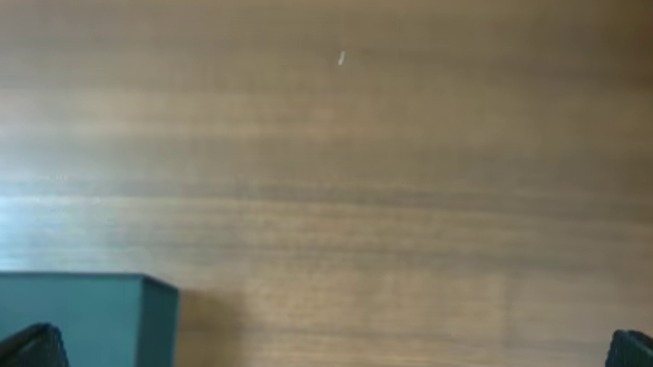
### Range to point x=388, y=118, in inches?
I'd estimate 18 inches.

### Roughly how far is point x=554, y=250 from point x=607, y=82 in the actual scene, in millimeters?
Around 156 millimeters, point to point.

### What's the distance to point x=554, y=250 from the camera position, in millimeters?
423 millimeters or so.

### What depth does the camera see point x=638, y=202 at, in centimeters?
Around 43 centimeters.

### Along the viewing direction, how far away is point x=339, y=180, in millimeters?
Somewhere near 444 millimeters.

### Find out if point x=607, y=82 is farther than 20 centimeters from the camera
Yes.

